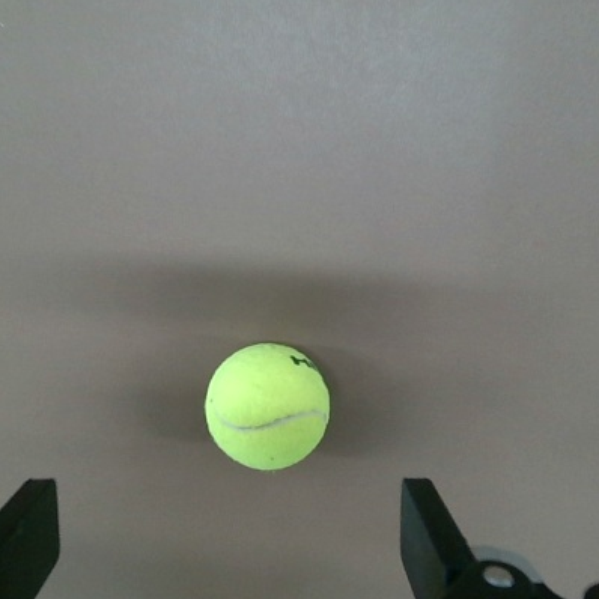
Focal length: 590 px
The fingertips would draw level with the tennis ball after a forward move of 5.1 inches.
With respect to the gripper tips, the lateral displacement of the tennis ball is 0.4 inches right.
